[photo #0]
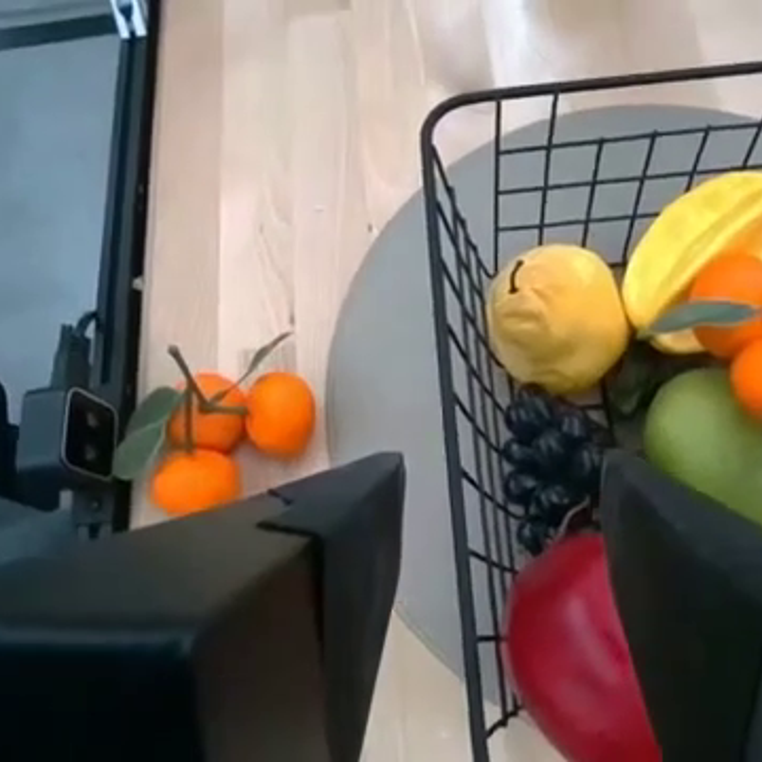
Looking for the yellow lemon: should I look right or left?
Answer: Right
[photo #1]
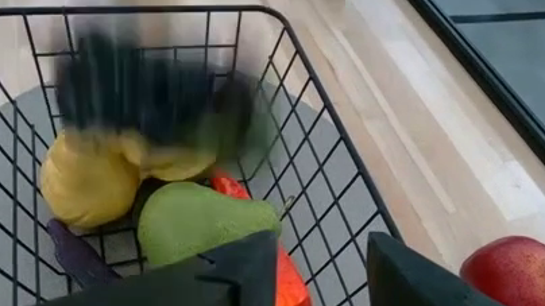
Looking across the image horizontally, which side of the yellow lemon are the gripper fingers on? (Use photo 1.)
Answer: Right
